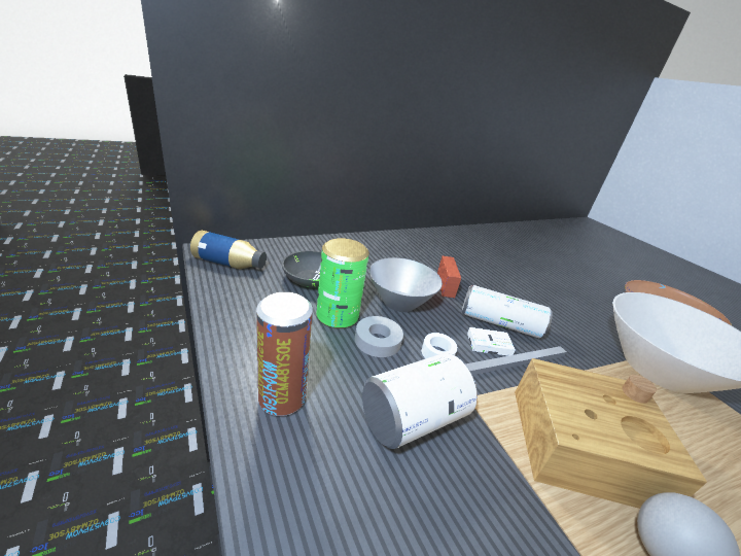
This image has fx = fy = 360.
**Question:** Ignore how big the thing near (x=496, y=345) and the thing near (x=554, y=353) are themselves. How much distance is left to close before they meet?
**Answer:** 0.2 in

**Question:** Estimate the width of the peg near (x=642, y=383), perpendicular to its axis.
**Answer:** 1.1 in

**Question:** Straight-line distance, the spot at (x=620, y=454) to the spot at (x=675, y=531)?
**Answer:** 2.5 in

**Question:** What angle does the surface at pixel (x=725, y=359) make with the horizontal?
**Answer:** 56 deg

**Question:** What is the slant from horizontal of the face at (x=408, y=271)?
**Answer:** 59 deg

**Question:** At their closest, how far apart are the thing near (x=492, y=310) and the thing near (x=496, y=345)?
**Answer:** 0.7 in

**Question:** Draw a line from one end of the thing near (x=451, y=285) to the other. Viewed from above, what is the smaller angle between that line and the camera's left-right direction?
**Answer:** 88 deg

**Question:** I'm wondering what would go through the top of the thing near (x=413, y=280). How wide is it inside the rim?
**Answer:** 4.8 in

